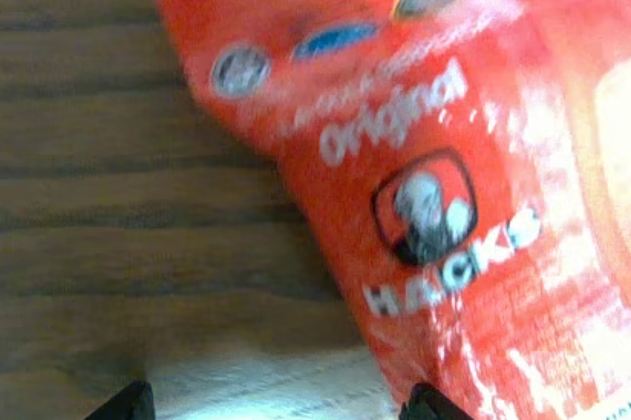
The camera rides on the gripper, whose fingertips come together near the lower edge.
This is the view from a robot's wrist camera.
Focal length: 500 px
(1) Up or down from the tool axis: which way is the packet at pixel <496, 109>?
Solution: Up.
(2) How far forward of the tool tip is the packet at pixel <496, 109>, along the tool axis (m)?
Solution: 0.024 meters.
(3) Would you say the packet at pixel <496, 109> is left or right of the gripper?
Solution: Right.
